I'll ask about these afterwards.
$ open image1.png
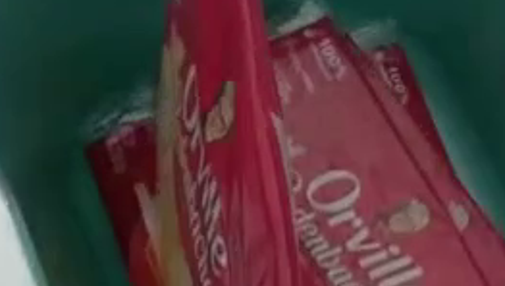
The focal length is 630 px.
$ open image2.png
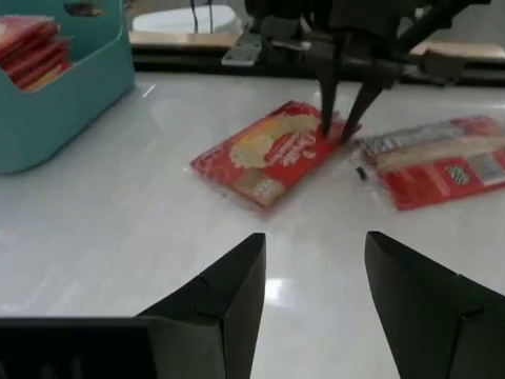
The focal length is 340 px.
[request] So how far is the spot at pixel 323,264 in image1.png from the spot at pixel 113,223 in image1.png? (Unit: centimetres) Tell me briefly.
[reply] Around 7.3 centimetres.
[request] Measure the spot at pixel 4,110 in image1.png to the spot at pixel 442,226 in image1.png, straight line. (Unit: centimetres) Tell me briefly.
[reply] Approximately 14.3 centimetres.
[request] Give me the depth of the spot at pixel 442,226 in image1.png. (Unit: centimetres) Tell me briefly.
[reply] Roughly 21.0 centimetres from the viewpoint.
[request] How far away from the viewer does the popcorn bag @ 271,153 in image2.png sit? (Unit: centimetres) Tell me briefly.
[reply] Approximately 34.5 centimetres.
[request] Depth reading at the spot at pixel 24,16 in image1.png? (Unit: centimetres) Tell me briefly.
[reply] Its depth is about 17.3 centimetres.
